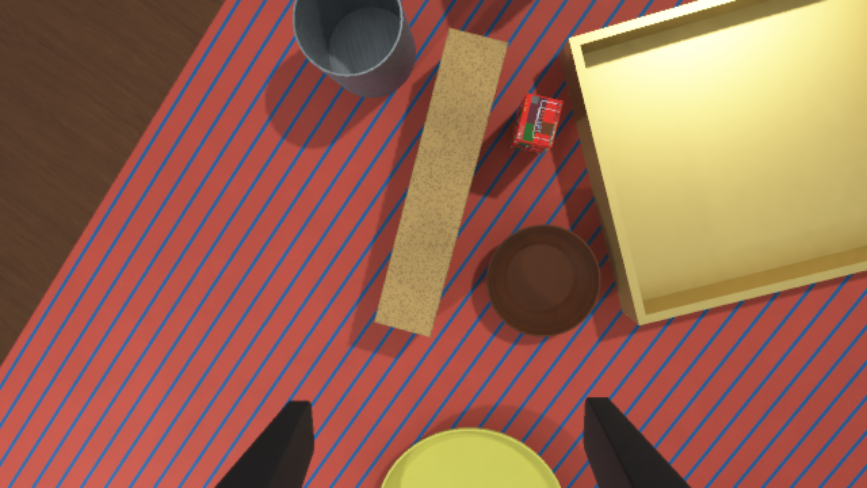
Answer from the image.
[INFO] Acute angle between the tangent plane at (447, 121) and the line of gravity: 90°
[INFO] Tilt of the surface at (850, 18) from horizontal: 0°
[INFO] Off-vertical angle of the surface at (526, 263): 90°
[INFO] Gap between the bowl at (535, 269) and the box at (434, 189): 3.0 cm
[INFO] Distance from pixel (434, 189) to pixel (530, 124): 8.2 cm
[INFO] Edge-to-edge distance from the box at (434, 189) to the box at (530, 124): 2.1 cm
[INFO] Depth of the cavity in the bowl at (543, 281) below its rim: 2.2 cm
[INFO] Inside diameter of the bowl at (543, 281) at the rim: 8.8 cm
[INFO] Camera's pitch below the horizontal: 83°
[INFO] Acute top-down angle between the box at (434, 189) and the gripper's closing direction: 74°
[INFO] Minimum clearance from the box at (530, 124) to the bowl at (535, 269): 5.7 cm
